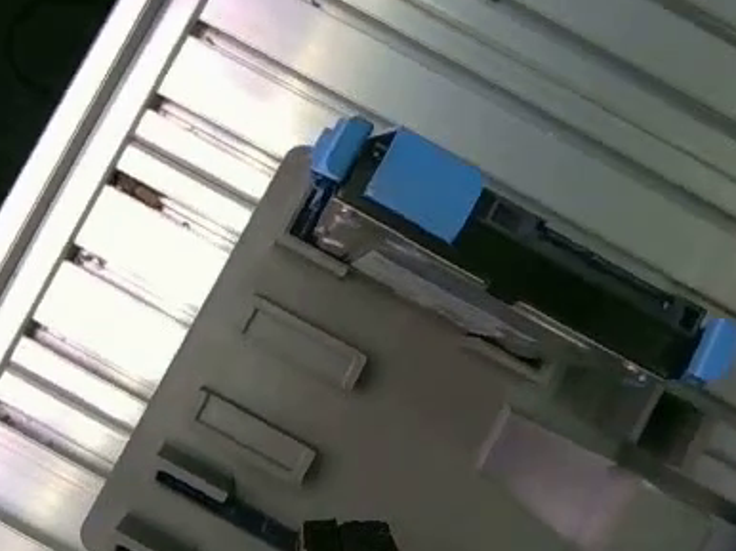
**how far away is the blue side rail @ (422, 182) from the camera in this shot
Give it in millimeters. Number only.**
193

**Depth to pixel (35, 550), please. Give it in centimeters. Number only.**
33.2

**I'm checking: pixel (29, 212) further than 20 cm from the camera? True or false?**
True

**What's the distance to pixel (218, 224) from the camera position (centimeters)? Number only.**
34.7

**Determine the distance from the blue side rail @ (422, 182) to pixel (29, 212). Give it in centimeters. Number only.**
22.0

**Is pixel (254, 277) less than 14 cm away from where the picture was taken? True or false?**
False

